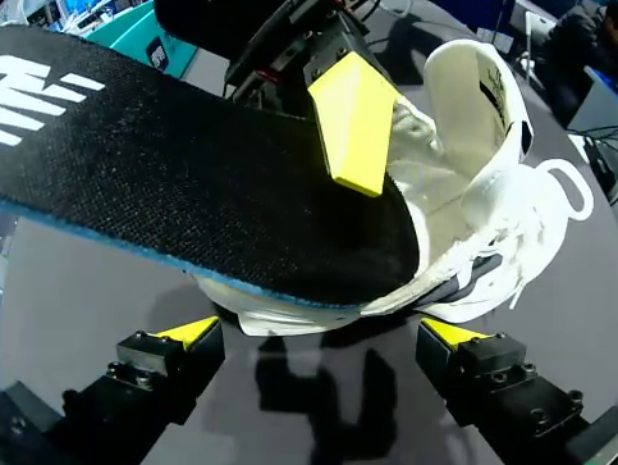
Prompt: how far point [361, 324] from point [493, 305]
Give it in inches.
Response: 3.9 inches

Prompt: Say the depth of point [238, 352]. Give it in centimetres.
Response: 18.3 centimetres

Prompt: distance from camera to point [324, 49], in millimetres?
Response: 90 millimetres

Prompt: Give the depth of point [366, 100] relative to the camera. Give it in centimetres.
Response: 8.1 centimetres

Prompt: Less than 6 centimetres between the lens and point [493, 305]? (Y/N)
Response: N

